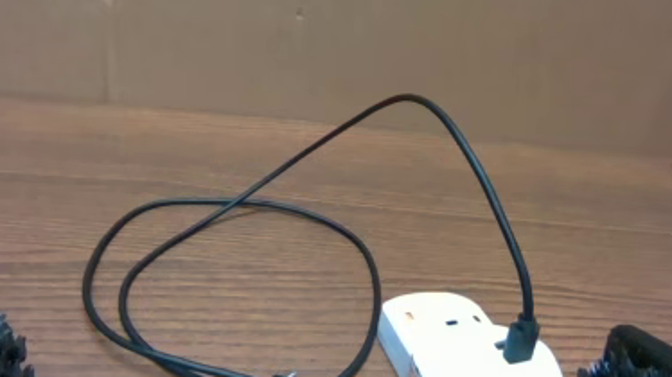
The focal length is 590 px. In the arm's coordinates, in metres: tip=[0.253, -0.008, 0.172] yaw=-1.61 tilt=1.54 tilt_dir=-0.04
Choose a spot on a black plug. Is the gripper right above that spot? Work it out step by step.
Black plug: pixel (523, 329)
Spot straight below the gripper: below the image
Offset right in the image ≈ 0.106 m
Offset up in the image ≈ 0.131 m
Image right, in the arm's axes = (cos(yaw), sin(yaw)) = (cos(-1.61), sin(-1.61)) = (-0.039, -0.999)
Image up, in the arm's axes = (-sin(yaw), cos(yaw)) = (0.999, -0.039)
Move = offset right × image right + offset up × image up = 0.106 × (-0.039, -0.999) + 0.131 × (0.999, -0.039) = (0.127, -0.111) m
Goal = tip + move = (0.253, -0.008) + (0.127, -0.111) = (0.380, -0.119) m
Length of the move = √(0.127² + (-0.111)²) = 0.169 m
Lined up (within 0.02 m)? 0.169 ≥ 0.02, so no
